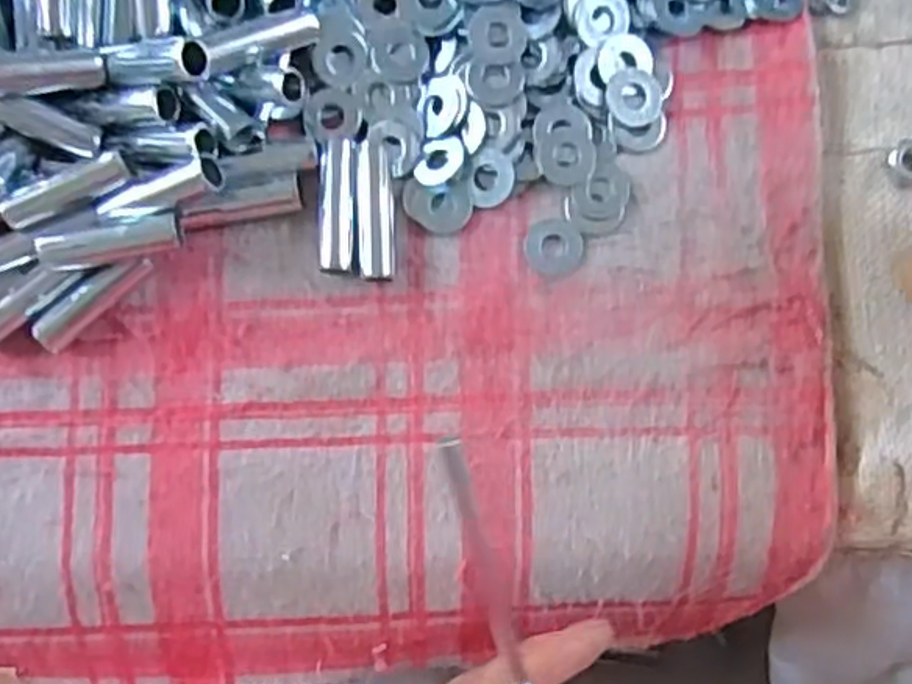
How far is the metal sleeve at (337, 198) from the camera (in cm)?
29.1
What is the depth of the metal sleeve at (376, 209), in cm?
29.1
